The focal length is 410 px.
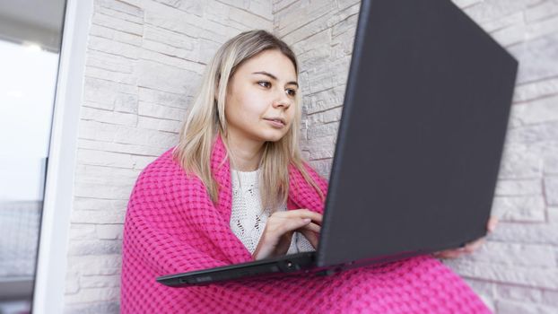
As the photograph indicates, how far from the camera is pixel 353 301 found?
0.57m

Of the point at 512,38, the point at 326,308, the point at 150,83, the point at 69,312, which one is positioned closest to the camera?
the point at 326,308

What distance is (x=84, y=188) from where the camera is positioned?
1008mm

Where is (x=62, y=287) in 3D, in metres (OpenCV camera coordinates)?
(-0.51, 0.30, 0.96)

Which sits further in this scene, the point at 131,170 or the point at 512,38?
the point at 131,170

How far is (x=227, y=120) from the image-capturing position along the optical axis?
1106mm

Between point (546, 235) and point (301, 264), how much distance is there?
1.45 feet

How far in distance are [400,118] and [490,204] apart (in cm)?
34

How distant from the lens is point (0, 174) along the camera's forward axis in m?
0.94

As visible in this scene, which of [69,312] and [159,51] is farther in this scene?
[159,51]

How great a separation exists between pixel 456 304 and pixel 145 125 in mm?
871

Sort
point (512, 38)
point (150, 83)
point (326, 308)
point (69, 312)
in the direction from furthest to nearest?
point (150, 83) > point (69, 312) > point (512, 38) > point (326, 308)

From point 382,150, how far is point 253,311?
363 mm

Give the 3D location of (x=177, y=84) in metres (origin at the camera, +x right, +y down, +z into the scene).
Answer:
(-0.30, -0.21, 1.20)

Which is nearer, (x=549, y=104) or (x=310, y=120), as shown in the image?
(x=549, y=104)

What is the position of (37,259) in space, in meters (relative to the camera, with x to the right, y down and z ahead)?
(-0.57, 0.24, 0.97)

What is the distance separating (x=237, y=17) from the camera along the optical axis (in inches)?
53.8

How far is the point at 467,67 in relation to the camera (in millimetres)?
585

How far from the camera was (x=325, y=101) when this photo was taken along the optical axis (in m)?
1.16

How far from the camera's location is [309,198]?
3.48 feet

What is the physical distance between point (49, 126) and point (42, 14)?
0.94 feet

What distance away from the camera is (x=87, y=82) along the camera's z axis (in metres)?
1.04

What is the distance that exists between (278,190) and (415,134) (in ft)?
2.20
